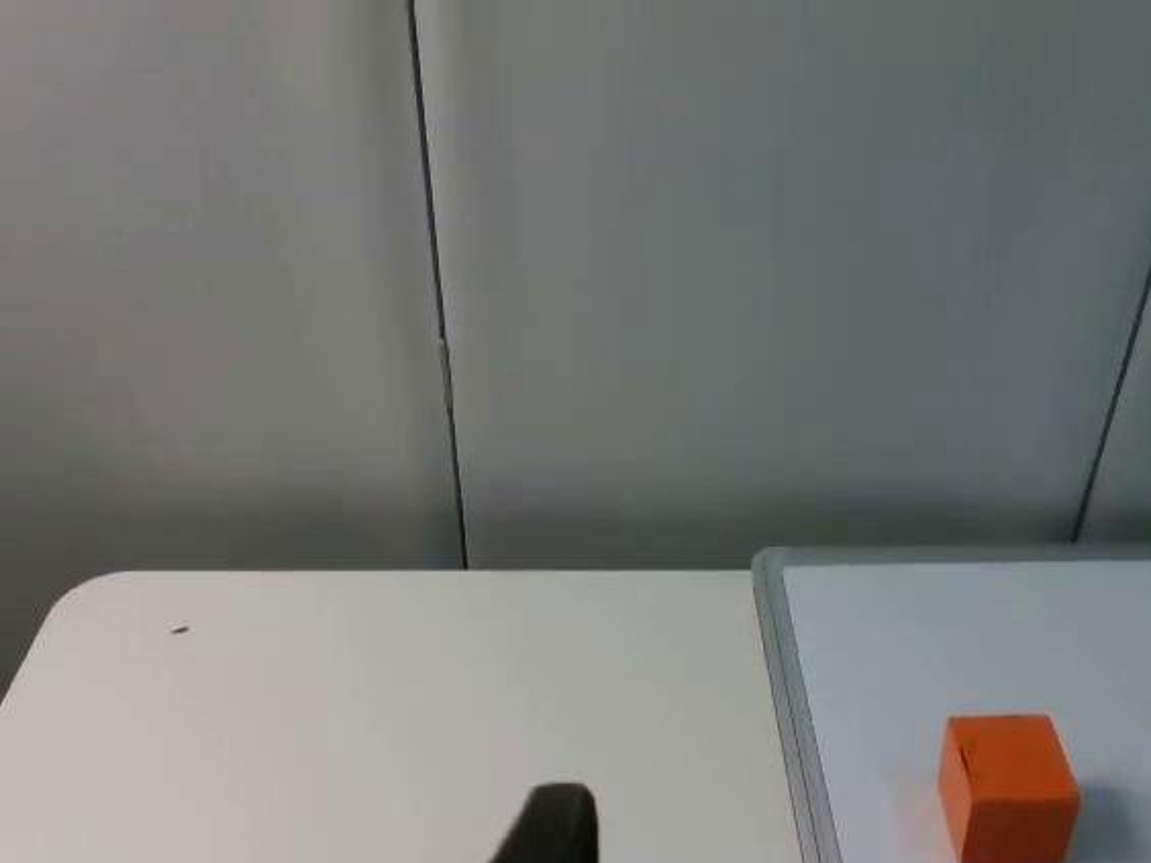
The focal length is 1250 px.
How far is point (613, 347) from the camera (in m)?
0.750
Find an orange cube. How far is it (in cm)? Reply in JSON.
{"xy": [1009, 790], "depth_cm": 57.1}
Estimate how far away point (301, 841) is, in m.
0.620
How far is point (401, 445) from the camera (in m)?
0.795
